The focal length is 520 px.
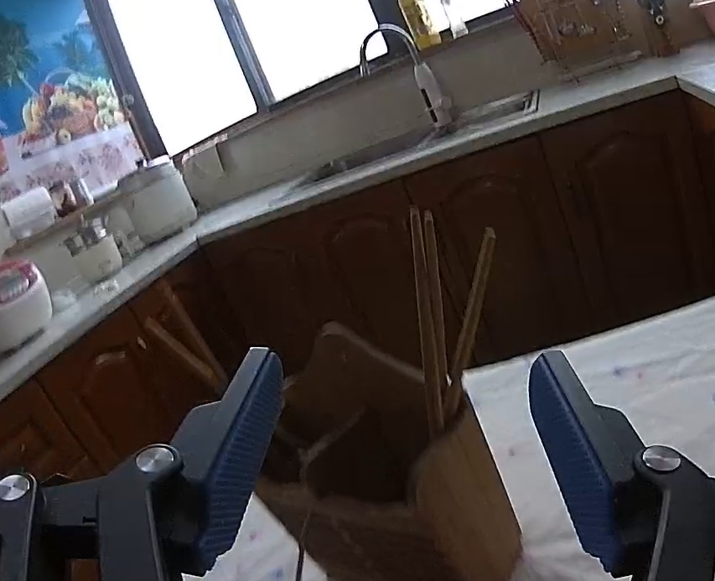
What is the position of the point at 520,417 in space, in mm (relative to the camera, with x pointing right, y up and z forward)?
(126, -102, 386)

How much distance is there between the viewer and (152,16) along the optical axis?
70.82 inches

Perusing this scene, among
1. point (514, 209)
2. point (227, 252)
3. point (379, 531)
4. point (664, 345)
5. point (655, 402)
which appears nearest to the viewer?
point (379, 531)

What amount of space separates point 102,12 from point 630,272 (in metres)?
2.23

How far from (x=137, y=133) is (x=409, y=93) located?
4.023ft

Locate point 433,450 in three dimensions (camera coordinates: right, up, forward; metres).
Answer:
(0.033, -0.072, 0.221)

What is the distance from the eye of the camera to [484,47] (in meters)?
1.38

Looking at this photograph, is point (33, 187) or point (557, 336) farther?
point (33, 187)

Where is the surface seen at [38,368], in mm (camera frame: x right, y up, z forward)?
(-670, -183, 932)

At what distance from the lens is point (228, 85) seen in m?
1.83

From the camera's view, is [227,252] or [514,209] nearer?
[514,209]

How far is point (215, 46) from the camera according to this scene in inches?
69.92

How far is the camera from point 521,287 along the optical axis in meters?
1.15

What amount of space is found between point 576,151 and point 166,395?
1122 mm

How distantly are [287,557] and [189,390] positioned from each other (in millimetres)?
1037

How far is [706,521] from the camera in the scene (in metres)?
0.06

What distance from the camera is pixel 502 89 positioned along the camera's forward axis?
1.41 m

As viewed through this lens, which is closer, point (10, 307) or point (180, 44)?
point (10, 307)

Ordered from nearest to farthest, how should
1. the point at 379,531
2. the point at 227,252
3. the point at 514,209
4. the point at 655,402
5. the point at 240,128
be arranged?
the point at 379,531 < the point at 655,402 < the point at 514,209 < the point at 227,252 < the point at 240,128

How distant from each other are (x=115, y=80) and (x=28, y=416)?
1.59 meters

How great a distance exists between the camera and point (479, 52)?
4.557 feet

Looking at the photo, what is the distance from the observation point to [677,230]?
965 millimetres

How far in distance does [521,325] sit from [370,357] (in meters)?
1.01
